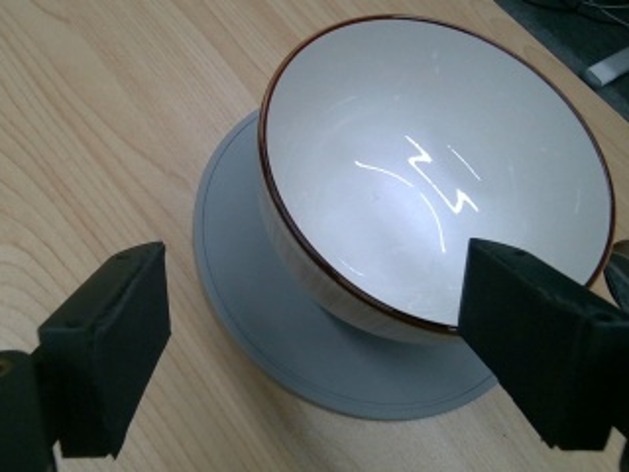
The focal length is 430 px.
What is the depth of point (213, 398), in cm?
15.8
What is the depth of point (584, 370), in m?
0.07
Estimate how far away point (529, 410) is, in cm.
7.6
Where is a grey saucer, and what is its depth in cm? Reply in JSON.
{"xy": [372, 378], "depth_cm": 16.6}
